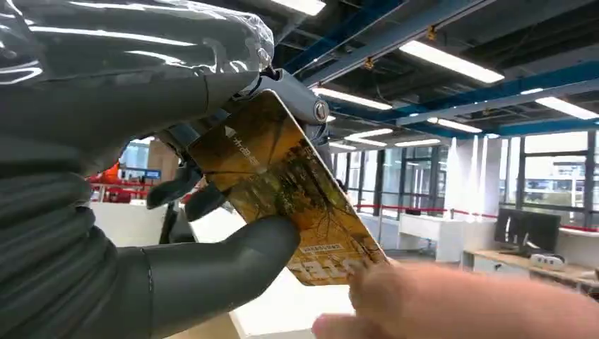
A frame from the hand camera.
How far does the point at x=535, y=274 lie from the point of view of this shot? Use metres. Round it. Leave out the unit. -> 1.8
